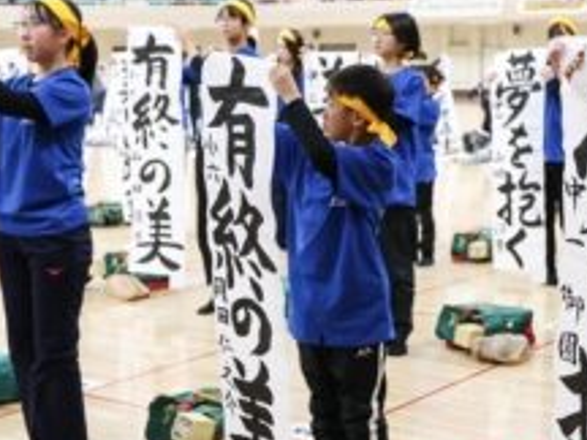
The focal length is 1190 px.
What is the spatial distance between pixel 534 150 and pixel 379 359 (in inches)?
186

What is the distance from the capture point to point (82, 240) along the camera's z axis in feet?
14.9

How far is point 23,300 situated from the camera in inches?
181

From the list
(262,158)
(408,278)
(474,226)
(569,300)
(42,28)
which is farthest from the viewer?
(474,226)

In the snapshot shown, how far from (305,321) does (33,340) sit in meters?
1.41

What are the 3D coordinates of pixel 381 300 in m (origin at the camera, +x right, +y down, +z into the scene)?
(0.28, 0.25, 3.67)

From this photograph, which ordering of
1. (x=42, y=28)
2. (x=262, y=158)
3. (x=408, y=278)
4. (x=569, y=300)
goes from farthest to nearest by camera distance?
(x=408, y=278) > (x=42, y=28) > (x=262, y=158) > (x=569, y=300)

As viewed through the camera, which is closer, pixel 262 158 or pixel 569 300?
pixel 569 300

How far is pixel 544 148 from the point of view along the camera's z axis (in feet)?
27.0

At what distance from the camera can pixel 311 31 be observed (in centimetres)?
3210

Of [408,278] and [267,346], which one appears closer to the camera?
[267,346]

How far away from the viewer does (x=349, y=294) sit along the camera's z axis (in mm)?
3632

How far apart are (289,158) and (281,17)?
28.4 m

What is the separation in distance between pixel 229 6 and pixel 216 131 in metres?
2.96

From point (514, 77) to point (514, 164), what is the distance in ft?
2.08

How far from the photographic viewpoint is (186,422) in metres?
4.81

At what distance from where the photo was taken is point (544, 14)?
84.7ft

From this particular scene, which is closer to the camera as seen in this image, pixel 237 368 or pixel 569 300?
pixel 569 300

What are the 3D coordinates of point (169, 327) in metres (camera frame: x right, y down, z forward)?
(-0.78, 0.69, 7.60)

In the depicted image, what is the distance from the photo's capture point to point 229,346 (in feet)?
13.2

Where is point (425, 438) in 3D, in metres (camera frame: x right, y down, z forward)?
(0.58, 0.96, 5.12)

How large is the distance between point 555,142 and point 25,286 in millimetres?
4679

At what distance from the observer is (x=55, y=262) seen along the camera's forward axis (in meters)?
4.45
